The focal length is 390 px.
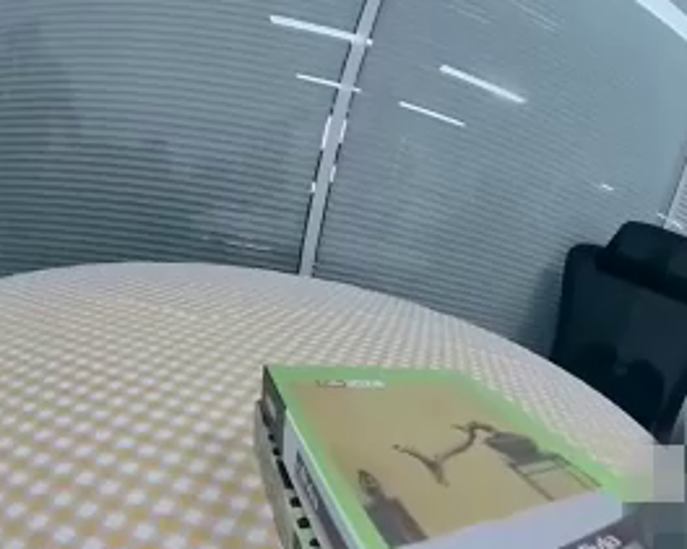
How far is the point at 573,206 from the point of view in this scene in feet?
3.514

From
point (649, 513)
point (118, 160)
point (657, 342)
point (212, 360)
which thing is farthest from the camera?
point (118, 160)

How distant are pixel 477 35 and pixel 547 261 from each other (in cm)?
66.4

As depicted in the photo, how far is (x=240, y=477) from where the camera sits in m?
0.235

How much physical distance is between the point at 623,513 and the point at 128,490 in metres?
0.278

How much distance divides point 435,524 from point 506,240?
107.3cm

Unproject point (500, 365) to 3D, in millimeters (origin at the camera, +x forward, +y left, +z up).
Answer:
(547, -234, -130)

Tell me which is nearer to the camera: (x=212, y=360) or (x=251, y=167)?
(x=212, y=360)

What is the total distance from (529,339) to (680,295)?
0.482 metres

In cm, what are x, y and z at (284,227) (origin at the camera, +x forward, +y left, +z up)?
(107.1, 15.0, 12.1)

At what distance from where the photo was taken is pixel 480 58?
0.996 meters

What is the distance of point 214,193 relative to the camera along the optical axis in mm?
1046

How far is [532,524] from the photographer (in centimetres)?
12.5

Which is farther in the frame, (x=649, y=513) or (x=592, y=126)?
(x=592, y=126)

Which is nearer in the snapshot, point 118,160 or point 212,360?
point 212,360

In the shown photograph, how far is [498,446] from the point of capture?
0.188 m

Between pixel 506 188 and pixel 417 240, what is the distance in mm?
289

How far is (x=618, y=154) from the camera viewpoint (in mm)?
1040

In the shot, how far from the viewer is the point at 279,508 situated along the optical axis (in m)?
0.189

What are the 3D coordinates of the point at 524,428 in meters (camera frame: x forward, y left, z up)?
(0.212, -0.111, -0.093)

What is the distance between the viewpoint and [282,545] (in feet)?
0.598

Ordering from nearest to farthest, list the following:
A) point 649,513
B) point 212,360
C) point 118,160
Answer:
point 649,513 < point 212,360 < point 118,160

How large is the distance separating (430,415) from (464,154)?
960 mm
